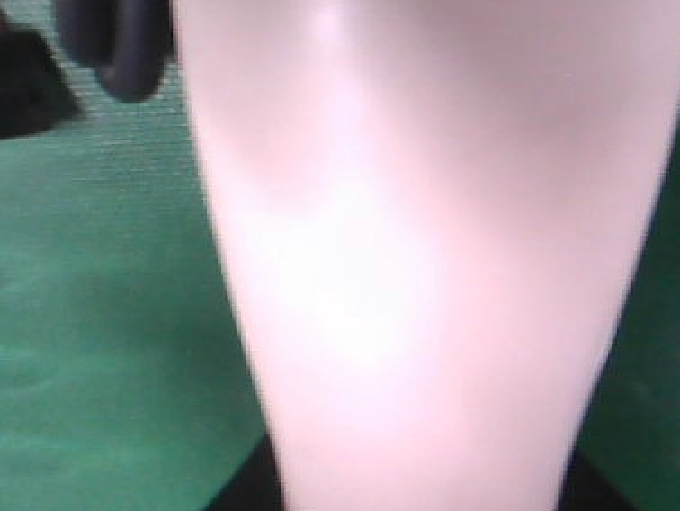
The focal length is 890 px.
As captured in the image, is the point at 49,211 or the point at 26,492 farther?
the point at 26,492

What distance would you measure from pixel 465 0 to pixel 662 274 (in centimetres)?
10.1

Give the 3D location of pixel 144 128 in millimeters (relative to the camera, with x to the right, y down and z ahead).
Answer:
(-31, -21, 146)

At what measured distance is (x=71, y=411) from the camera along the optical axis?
0.174 meters

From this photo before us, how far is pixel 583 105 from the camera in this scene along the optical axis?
0.226ft

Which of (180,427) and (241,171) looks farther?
(180,427)

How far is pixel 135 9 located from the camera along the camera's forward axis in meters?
0.107

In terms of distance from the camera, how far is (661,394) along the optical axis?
0.162 m

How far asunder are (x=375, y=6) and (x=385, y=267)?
0.069 ft

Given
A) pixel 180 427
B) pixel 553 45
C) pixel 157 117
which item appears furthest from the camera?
pixel 180 427

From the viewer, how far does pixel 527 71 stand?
66 millimetres

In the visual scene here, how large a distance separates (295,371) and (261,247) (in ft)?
0.041

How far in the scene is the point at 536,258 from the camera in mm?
73

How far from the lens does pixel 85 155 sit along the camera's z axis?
0.490 feet

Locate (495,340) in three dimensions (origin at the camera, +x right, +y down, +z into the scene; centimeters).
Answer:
(1.3, 0.7, 7.6)

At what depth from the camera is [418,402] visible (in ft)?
0.255
